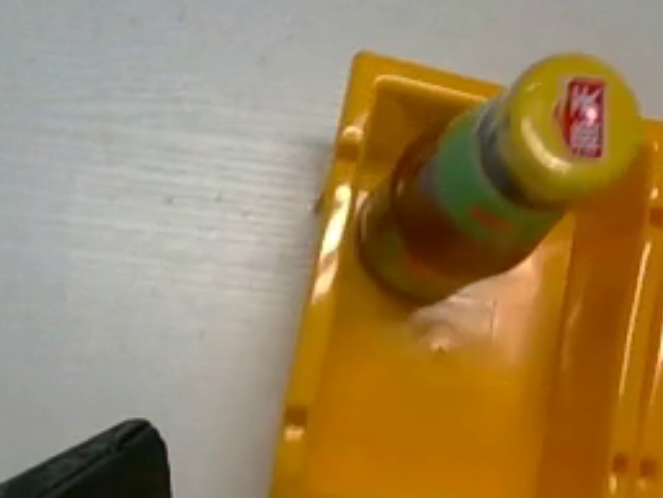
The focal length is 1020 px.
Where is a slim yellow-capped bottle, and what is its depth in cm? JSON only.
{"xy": [481, 187], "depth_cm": 26.2}
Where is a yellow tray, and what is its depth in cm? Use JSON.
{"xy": [519, 437], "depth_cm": 42.0}
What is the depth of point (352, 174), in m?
0.332
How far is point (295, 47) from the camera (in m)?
0.411
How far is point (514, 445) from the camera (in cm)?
41.9
